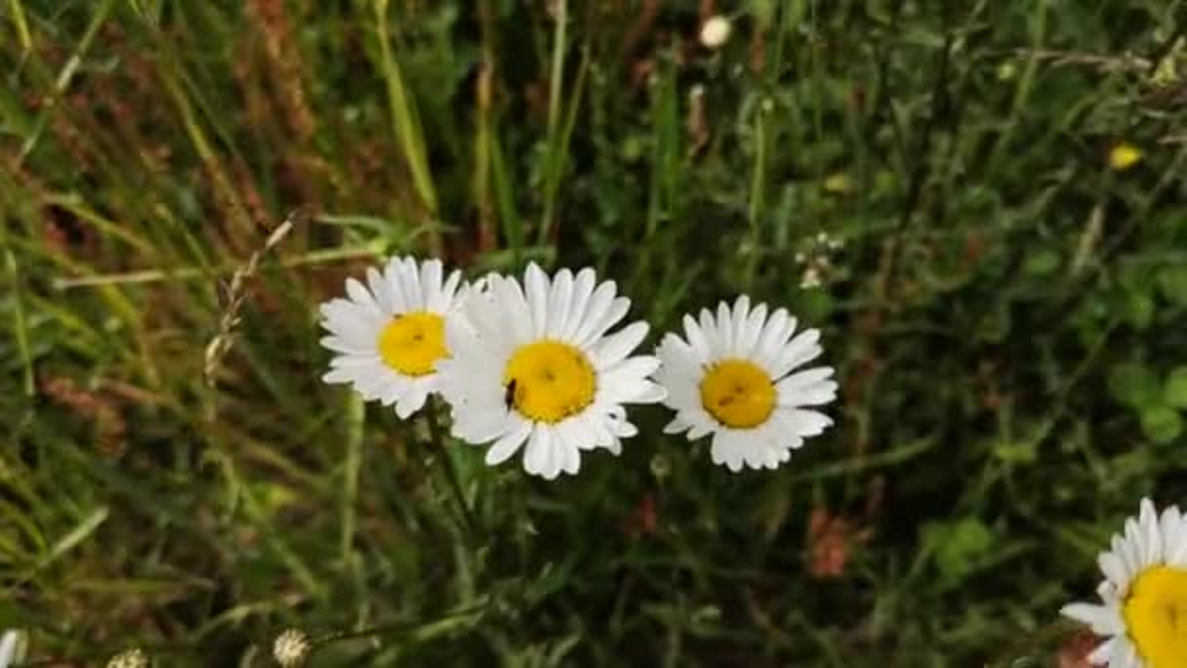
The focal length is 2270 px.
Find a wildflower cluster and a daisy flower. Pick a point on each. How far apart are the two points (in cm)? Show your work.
Wildflower cluster: at (574, 364), depth ~ 41.9 cm
Daisy flower: at (545, 370), depth ~ 42.0 cm
Gap across the image ~ 0.6 cm
Depth gap = 42.0 - 41.9 = 0.1 cm
Total distance = sqrt(gap across the image**2 + depth gap**2) = sqrt(0.6**2 + 0.1**2) = 0.6 cm
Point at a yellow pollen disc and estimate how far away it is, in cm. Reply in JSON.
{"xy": [549, 381], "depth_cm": 42.0}
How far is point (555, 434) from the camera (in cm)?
41.2
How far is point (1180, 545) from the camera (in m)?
0.408
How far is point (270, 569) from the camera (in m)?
0.512
